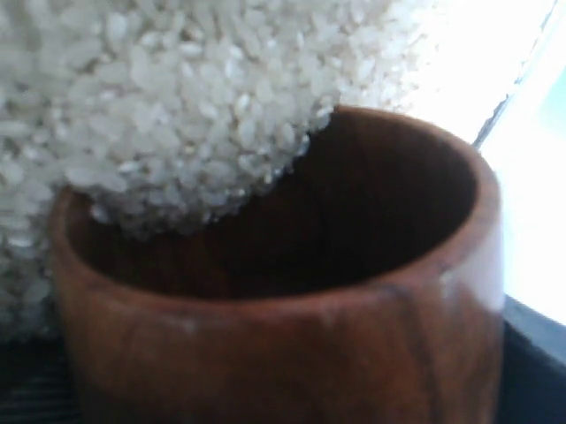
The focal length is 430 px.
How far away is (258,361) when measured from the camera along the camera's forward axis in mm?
57

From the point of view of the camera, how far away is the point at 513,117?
27.0 cm

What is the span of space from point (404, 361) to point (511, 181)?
0.538 meters

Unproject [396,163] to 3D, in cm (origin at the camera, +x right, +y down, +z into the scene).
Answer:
(2.5, -0.7, 9.7)

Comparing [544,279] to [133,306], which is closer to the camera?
[133,306]

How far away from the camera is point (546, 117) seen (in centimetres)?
50.4

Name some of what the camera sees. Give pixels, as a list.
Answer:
- wooden cup (292,345)
- rice (169,106)

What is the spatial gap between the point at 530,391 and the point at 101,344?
7.0cm

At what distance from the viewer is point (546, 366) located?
0.230ft

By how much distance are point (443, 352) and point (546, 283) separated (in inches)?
21.69

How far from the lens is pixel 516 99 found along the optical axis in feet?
0.833

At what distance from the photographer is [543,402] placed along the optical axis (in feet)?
0.236

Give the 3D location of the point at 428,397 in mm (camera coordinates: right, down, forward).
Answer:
(21, 30, 65)

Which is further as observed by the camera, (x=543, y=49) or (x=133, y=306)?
(x=543, y=49)

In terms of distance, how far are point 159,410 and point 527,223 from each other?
0.559 meters

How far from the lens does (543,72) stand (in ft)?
0.845

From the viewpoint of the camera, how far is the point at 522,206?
528 mm

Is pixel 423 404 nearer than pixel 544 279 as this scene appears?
Yes
